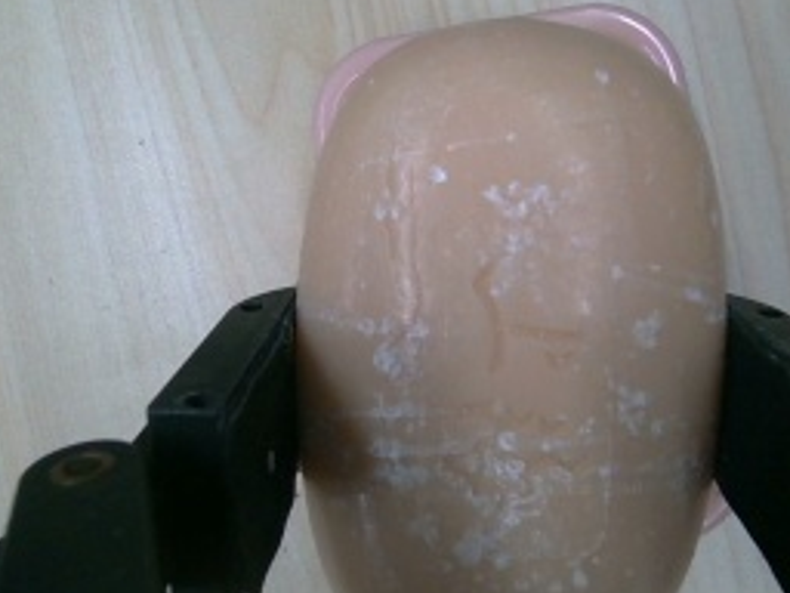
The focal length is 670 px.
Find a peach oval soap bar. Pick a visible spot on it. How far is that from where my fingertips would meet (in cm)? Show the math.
Where the fingertips would meet: pixel (487, 322), depth ≈ 11.2 cm
Peach oval soap bar: pixel (513, 294), depth ≈ 6.9 cm
Forward = object depth - fingertip depth = 6.9 - 11.2 = -4.3 cm
Right of the fingertips ≈ -0.1 cm
Down from the fingertips ≈ -0.5 cm
Straight-line distance = √(forward² + right² + down²) = √((-4.3)² + (-0.1)² + (-0.5)²) = 4.3 cm
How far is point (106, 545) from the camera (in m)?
0.054
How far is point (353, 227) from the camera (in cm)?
7.4
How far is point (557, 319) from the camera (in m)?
0.069
